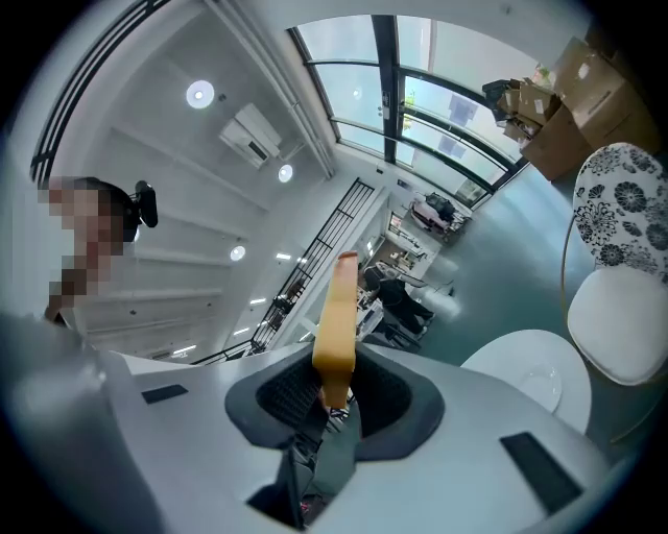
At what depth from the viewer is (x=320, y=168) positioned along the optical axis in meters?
5.41

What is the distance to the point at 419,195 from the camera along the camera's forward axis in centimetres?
339.7

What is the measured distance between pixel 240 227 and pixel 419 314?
19.278 feet

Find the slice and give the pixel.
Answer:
(337, 323)

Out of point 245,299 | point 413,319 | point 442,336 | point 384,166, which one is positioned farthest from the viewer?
point 245,299

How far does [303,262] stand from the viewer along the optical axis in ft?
18.10

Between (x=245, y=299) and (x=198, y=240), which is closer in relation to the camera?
(x=198, y=240)

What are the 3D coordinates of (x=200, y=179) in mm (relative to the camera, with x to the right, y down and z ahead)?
(-3496, -2245, 3074)

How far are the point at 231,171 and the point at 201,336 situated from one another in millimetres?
7516

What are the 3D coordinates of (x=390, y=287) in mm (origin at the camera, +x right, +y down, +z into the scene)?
(779, 302, 2106)

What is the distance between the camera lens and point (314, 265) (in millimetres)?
5386

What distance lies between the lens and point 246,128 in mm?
2571

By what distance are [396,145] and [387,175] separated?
37.24 inches

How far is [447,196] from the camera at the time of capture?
3240 millimetres

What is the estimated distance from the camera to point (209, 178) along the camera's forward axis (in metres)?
3.25

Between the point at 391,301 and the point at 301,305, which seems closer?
the point at 391,301

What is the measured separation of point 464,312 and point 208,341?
9955 millimetres

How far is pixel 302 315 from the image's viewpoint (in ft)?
16.77
